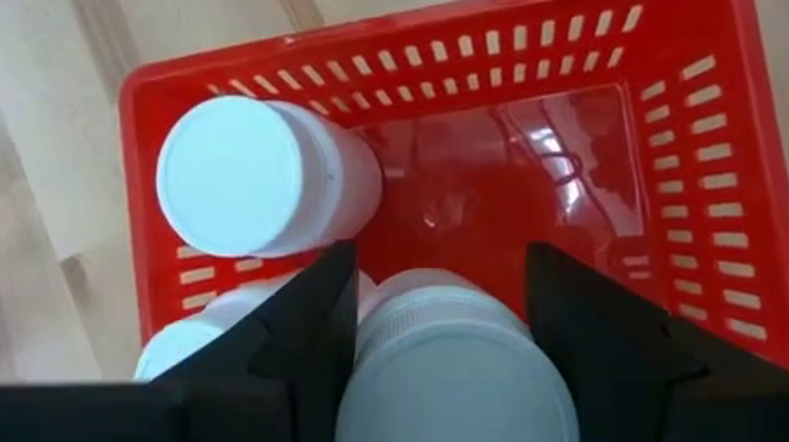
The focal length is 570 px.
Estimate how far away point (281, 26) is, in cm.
20.3
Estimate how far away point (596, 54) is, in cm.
15.9
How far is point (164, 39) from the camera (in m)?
0.211
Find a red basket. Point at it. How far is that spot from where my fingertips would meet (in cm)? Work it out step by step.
Where the fingertips would meet: pixel (444, 269), depth: about 11.0 cm
Red basket: pixel (586, 82), depth: about 17.6 cm
Ahead = object depth - fingertip depth = 17.6 - 11.0 = 6.6 cm
Right of the fingertips: about 5.1 cm
Down from the fingertips: about -4.7 cm
Distance = sqrt(ahead^2 + right^2 + down^2) = sqrt(6.6^2 + 5.1^2 + (-4.7)^2) = 9.6 cm
